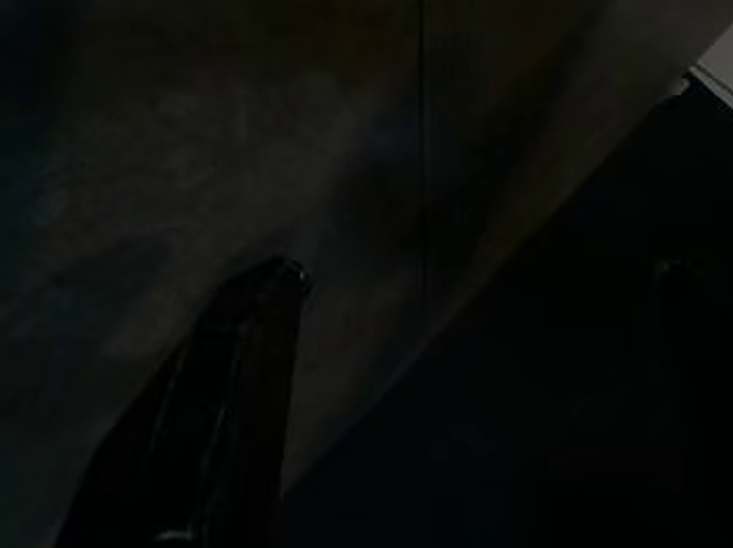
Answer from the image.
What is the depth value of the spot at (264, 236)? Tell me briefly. From the viewpoint of this photo, the spot at (264, 236) is 11.2 inches away.
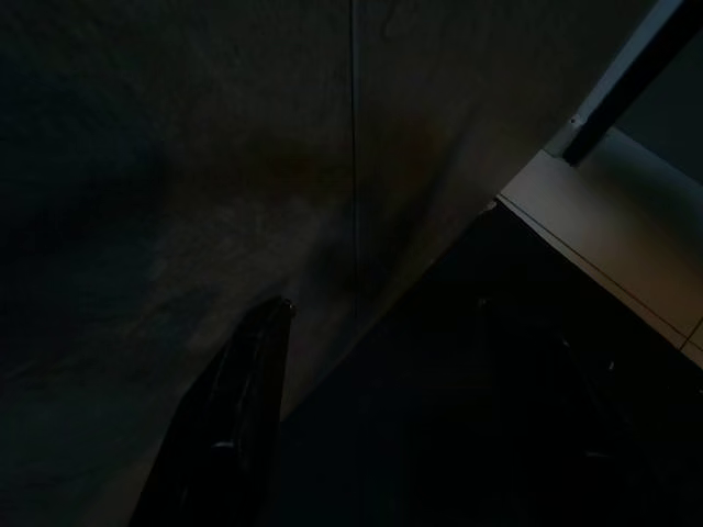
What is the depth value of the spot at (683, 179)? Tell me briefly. From the viewpoint of this photo, the spot at (683, 179) is 34.2 inches away.
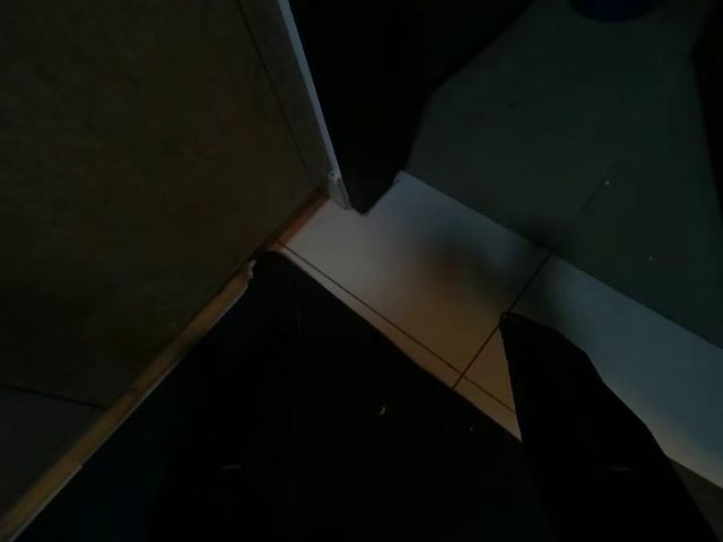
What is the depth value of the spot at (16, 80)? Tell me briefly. From the viewpoint of this photo, the spot at (16, 80) is 16.1 inches away.
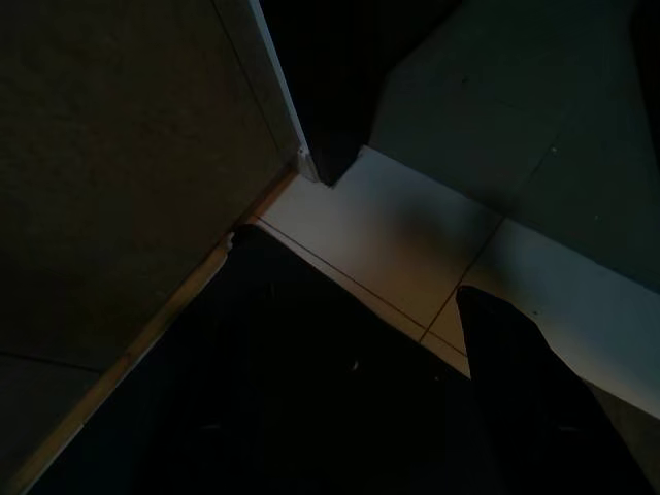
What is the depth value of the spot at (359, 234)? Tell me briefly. From the viewpoint of this photo, the spot at (359, 234) is 34.0 inches away.
